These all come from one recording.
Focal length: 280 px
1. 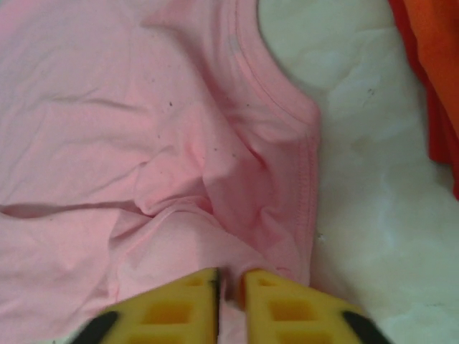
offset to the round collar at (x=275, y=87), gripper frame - Right: 3.0 centimeters, then up: 4.4 centimeters, then forward: 12.1 centimeters.
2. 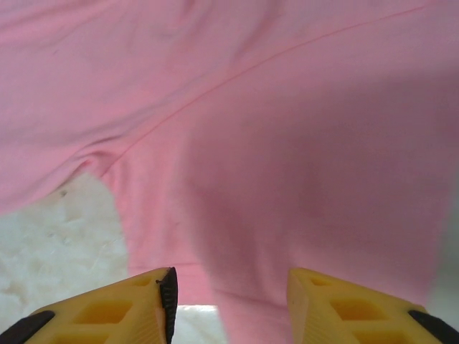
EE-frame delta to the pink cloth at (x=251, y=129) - Right: 1.1 centimeters, then up: 2.9 centimeters, then forward: 7.8 centimeters.
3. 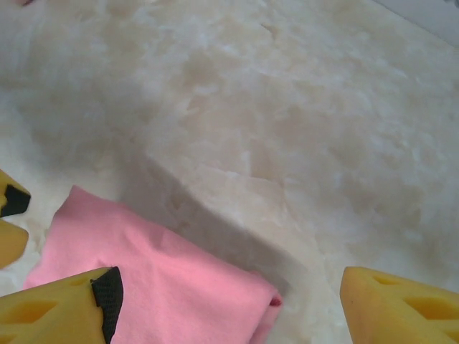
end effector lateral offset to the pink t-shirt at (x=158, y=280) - Left: 5.1 centimeters.
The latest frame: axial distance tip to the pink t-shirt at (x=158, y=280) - 7.9 centimeters.
